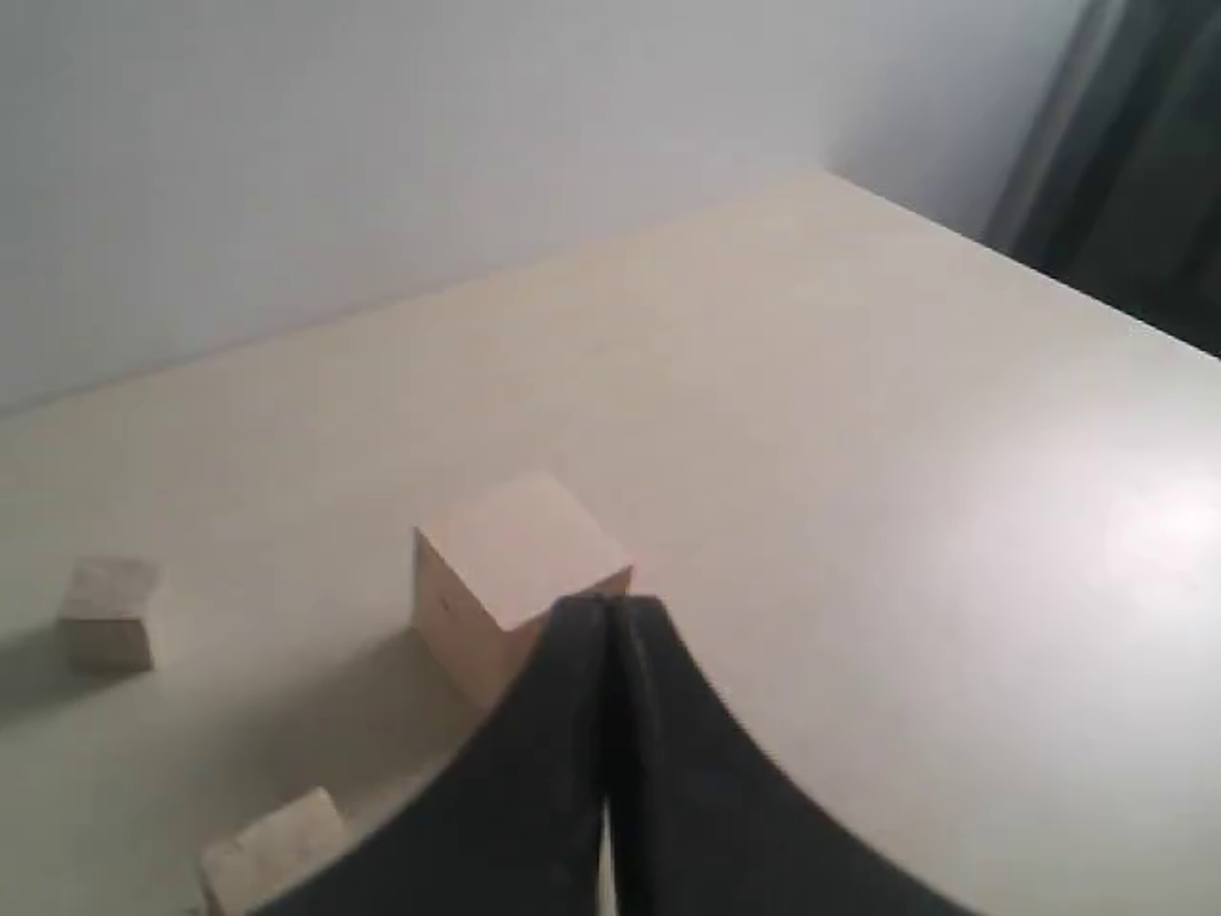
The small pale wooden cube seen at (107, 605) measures 4cm across.
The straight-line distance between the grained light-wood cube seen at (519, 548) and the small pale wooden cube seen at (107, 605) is 20cm.
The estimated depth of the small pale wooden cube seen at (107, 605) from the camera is 45cm.
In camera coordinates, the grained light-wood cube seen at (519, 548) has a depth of 46cm.
